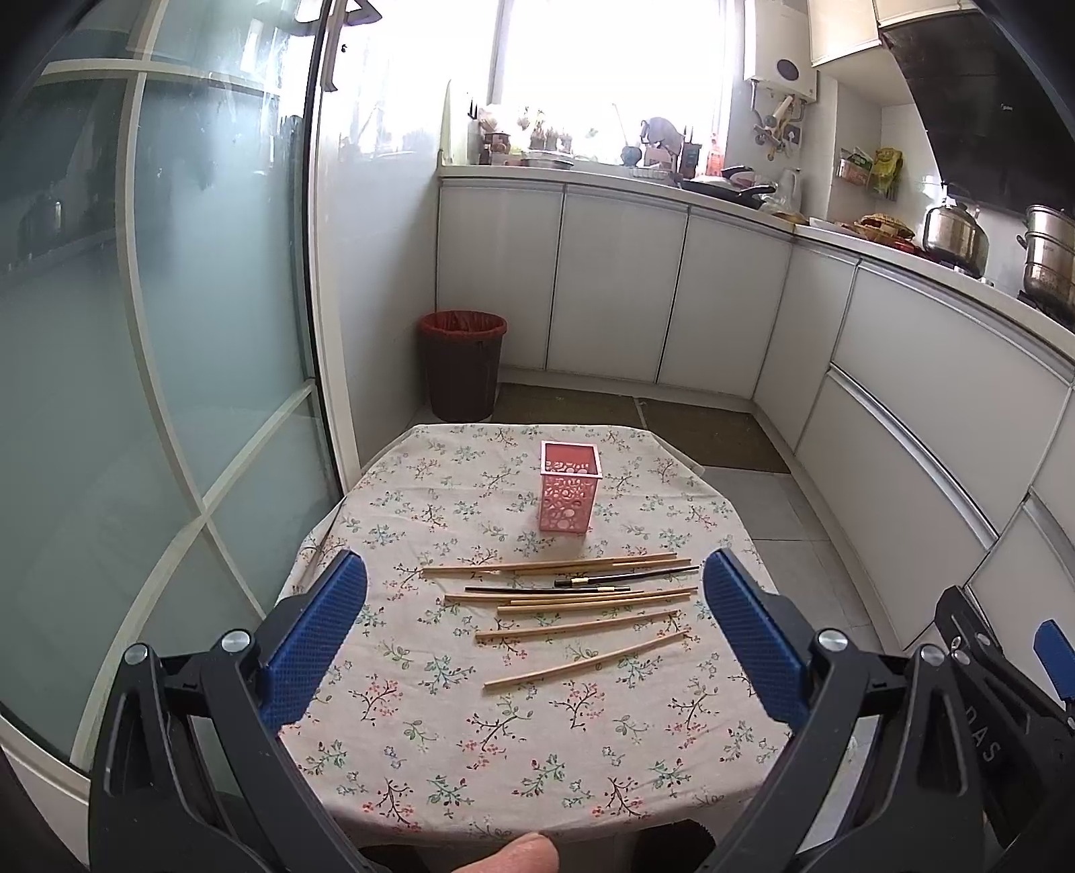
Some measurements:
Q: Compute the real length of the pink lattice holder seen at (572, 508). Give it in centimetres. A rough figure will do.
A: 12
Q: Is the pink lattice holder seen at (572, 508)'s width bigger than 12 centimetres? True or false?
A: False.
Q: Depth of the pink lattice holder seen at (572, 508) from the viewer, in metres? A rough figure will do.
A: 0.54
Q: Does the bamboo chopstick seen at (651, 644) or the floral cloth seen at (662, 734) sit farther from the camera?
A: bamboo chopstick
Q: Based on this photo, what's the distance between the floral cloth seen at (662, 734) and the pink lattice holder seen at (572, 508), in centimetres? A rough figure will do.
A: 31
